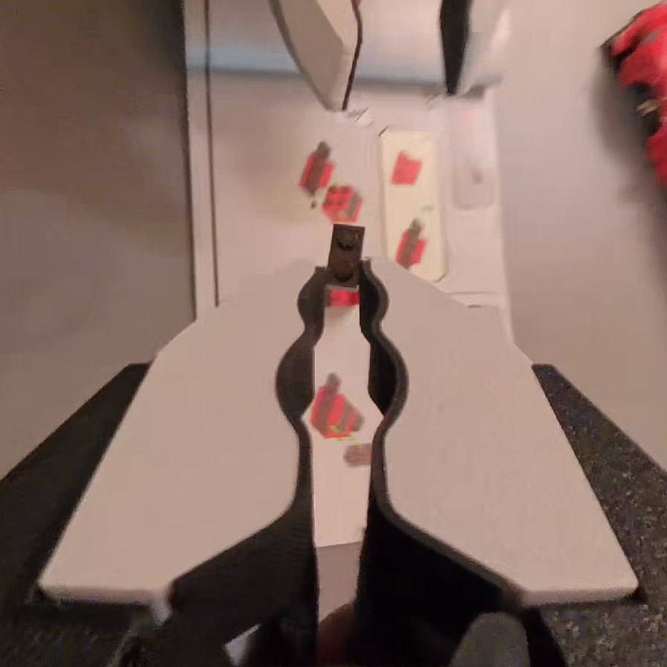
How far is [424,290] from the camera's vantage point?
0.113m

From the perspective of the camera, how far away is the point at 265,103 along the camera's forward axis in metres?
0.231

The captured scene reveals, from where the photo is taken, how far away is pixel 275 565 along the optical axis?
2.85 inches

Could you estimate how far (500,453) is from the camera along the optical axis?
8.1cm

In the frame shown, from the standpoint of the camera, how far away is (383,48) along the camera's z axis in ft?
0.740

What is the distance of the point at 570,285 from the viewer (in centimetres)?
25.5

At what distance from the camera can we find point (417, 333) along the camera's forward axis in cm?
10.2
